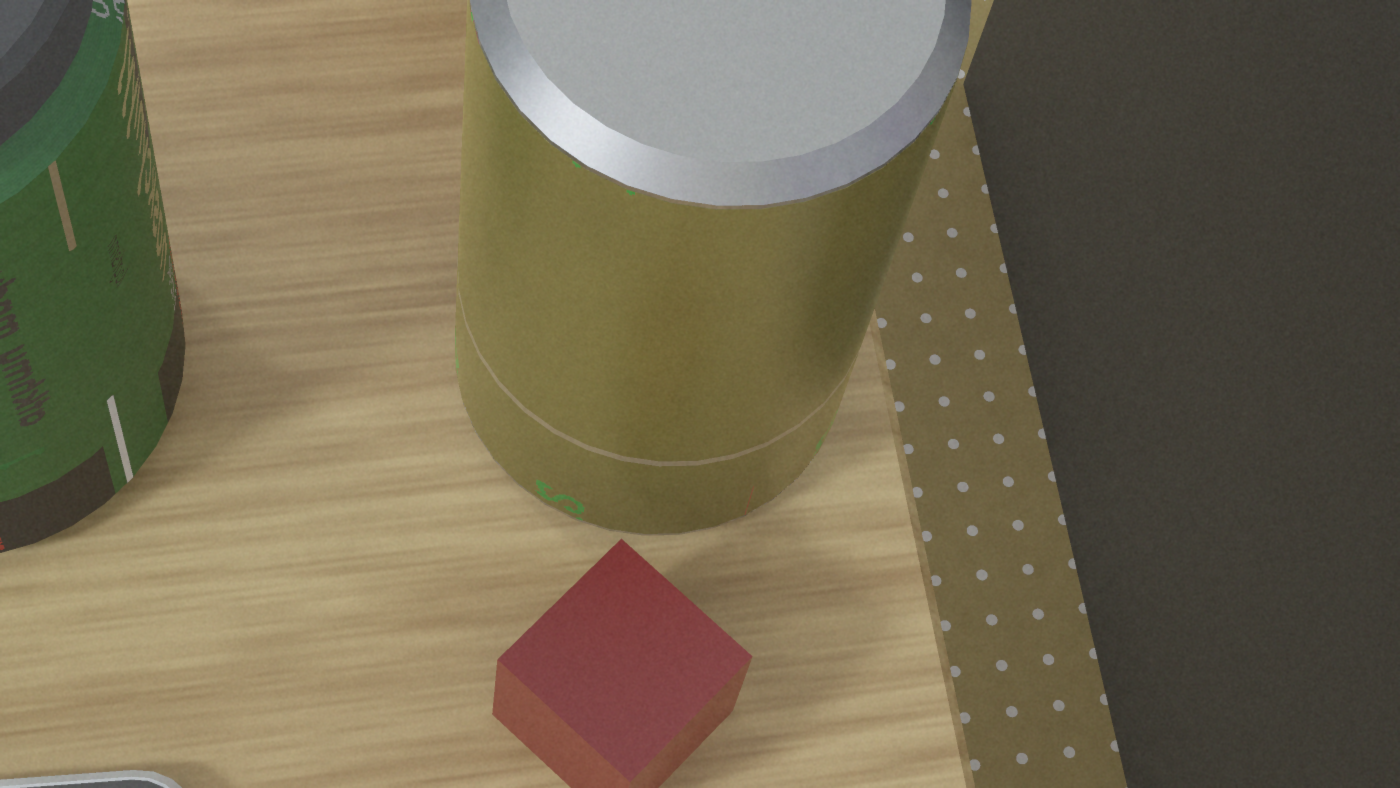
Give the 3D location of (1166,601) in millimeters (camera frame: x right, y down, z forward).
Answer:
(222, 99, 1266)

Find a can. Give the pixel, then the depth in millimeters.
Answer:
(682,236), 341 millimeters

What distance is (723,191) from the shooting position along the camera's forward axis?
333mm

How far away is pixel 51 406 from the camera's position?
1.268ft

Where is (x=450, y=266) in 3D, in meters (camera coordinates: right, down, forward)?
(-0.043, -0.022, 0.458)

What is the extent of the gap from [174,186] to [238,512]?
6.2 centimetres

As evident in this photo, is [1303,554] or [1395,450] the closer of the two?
[1395,450]

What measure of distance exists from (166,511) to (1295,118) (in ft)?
2.309

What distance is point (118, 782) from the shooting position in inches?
16.01

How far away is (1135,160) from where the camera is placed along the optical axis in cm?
124.2

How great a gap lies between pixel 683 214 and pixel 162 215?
0.330 feet

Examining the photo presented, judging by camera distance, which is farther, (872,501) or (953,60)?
(872,501)

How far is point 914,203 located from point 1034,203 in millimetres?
97

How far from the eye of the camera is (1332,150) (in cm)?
101.4

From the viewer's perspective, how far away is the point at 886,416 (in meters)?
0.454

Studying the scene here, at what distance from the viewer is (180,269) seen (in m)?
0.452

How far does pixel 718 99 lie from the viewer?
1.099 ft

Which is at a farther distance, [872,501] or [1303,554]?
[1303,554]
